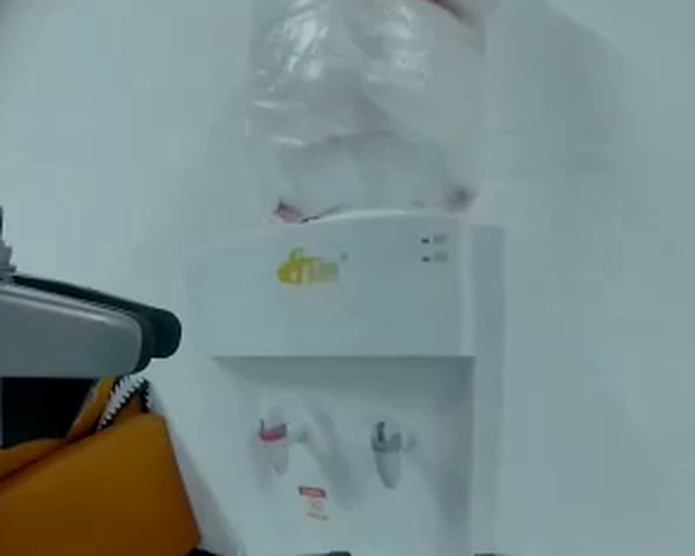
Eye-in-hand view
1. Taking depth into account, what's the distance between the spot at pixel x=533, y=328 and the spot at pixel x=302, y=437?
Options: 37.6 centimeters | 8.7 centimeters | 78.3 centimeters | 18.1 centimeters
37.6 centimeters
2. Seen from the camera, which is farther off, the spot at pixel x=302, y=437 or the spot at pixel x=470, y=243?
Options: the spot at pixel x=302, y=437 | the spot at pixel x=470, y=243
the spot at pixel x=302, y=437
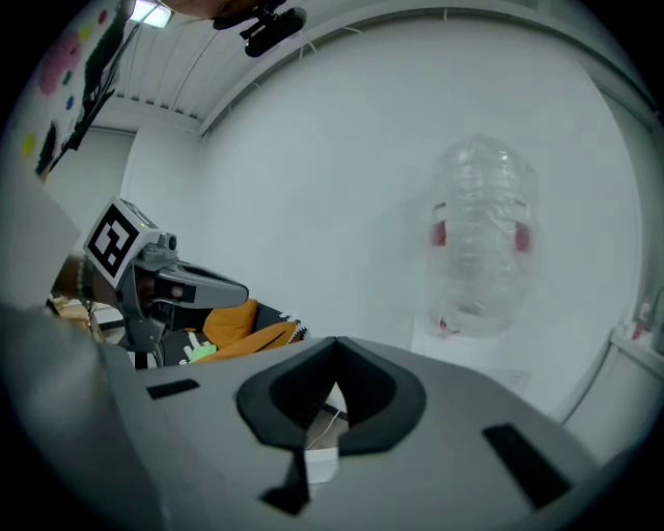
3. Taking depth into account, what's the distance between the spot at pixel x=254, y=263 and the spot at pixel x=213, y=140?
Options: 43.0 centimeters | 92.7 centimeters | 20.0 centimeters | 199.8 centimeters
199.8 centimeters
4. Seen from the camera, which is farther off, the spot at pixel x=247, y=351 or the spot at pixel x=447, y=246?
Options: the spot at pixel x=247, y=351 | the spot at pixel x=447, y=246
the spot at pixel x=247, y=351
